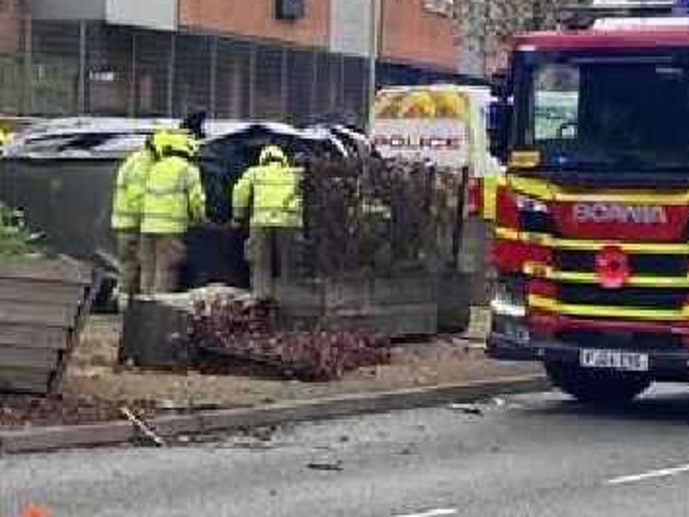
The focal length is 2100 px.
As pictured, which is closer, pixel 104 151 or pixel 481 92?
pixel 104 151

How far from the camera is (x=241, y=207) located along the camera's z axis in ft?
62.6

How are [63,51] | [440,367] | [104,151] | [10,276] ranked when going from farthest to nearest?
1. [63,51]
2. [104,151]
3. [440,367]
4. [10,276]

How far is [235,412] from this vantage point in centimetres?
1440

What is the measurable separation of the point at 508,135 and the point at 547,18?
19.9 meters

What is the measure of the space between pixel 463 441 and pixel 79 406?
2.57 meters

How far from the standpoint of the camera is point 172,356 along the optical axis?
1630 cm

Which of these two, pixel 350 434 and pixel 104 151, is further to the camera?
pixel 104 151

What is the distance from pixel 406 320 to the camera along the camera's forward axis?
1860 cm

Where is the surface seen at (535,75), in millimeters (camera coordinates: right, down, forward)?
(1399, -1341, 15346)

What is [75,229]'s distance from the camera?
21.2 meters

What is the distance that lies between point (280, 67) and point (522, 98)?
36.9 metres

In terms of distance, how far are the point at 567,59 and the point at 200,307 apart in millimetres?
3525

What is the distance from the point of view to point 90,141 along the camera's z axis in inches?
925

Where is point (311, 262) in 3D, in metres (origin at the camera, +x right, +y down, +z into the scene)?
(-0.28, 0.03, 17.57)

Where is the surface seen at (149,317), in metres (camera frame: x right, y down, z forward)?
(-1.51, 0.45, 16.28)

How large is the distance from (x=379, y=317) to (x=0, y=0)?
92.9 feet

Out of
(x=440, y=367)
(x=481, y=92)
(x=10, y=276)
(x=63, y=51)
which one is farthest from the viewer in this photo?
(x=63, y=51)

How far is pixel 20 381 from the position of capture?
45.4 feet

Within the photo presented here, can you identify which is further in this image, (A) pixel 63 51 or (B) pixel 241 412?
(A) pixel 63 51

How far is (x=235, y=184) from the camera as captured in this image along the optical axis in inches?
830

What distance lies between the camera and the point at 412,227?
1854 cm

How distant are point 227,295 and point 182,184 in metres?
2.44
